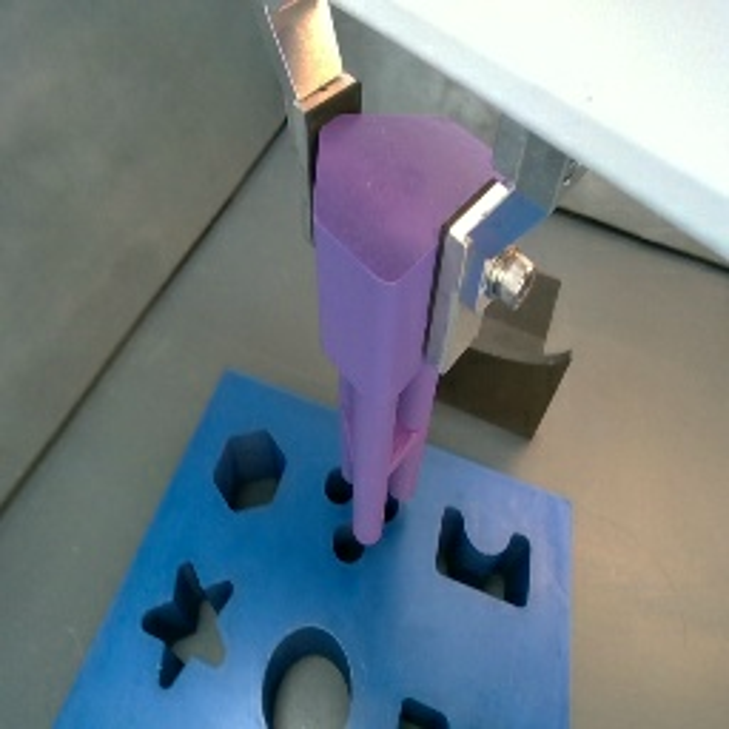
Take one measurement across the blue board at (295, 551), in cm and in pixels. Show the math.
Physical span ≈ 23.5 cm
Edge pixels: (140, 551), (568, 551)
Apparent span = 568 - 140 = 428 px
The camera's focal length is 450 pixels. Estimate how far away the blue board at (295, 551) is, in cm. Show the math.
Depth = focal length · physical span / apparent span = 450 · 23.5 / 428 = 24.7 cm
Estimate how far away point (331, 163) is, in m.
0.148
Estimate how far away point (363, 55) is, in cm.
49.8
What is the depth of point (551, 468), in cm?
32.9
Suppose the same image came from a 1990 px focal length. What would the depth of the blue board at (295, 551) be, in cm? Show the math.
Depth = focal length · physical span / apparent span = 1990 · 23.5 / 428 = 109.3 cm
